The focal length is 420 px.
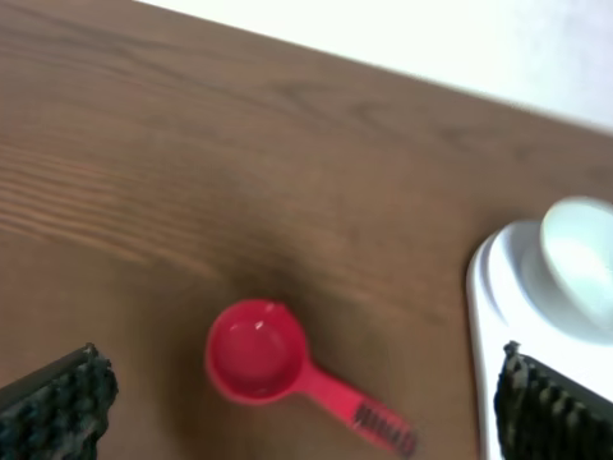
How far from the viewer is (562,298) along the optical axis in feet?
0.917

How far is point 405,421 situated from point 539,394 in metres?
0.224

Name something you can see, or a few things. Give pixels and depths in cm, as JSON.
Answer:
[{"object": "scoop", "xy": [259, 354], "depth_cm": 28.2}]

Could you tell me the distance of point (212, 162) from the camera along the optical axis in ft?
1.255

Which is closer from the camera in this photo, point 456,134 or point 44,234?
point 44,234

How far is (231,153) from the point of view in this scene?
39.4 cm

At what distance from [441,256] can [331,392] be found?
0.568 feet

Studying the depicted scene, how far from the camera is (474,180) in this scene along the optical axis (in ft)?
1.467

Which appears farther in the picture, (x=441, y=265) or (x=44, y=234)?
(x=441, y=265)

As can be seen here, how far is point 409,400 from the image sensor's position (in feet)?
0.962

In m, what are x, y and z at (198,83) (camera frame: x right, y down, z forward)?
(-0.115, -0.156, 0.443)

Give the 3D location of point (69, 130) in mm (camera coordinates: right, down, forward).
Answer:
(-211, -88, 369)

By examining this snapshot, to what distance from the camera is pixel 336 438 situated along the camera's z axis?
0.269m

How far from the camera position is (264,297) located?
0.316 m

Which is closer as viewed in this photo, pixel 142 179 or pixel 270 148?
pixel 142 179

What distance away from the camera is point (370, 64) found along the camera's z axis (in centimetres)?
53.3

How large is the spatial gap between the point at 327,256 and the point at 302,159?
0.366 feet

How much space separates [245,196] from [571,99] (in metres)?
0.459
